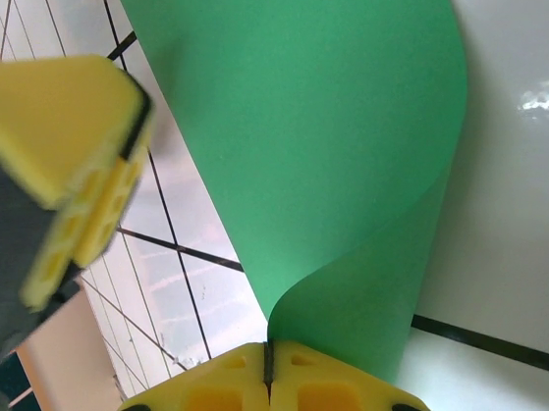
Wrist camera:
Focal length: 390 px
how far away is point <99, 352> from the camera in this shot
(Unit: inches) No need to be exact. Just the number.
23
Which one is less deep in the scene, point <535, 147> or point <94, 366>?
point <535, 147>
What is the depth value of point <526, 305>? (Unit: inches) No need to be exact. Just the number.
3
